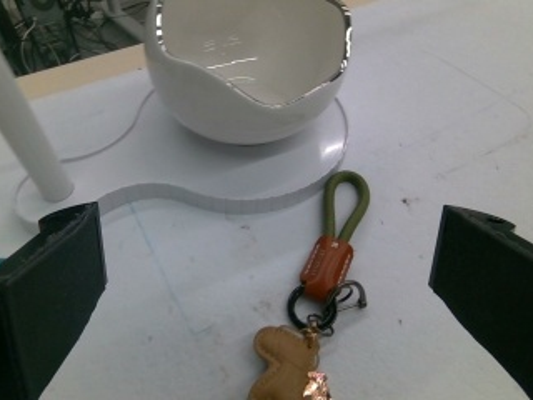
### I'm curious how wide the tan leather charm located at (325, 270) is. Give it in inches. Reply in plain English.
Edge to edge, the tan leather charm located at (325, 270) spans 0.8 inches.

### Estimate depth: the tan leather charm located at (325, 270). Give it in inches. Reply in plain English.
The camera sees the tan leather charm located at (325, 270) at a depth of 8.1 inches.

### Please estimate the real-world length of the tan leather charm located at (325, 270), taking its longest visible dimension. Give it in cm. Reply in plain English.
At full length, the tan leather charm located at (325, 270) measures close to 4.0 centimeters.

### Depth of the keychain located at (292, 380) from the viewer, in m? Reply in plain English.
The keychain located at (292, 380) sits 0.174 meters from the camera.

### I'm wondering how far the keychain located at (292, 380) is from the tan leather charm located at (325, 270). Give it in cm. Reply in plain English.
The tan leather charm located at (325, 270) and the keychain located at (292, 380) are 6.2 centimeters apart.

